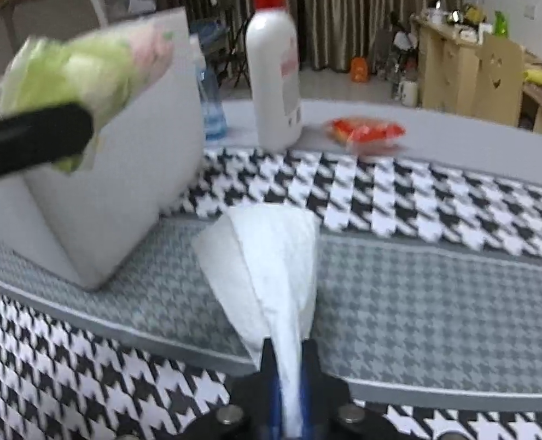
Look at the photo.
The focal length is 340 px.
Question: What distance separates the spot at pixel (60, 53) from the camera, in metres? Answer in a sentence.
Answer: The camera sees the spot at pixel (60, 53) at a depth of 0.083 metres.

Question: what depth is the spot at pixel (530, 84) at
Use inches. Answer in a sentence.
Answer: The camera is separated from the spot at pixel (530, 84) by 25.7 inches.

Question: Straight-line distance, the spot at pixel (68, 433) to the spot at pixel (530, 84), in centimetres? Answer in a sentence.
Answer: The actual distance between the spot at pixel (68, 433) and the spot at pixel (530, 84) is close to 108.3 centimetres.

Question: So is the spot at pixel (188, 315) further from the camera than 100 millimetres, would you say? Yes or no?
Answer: yes

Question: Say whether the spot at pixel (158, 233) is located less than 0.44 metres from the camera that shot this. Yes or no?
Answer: yes

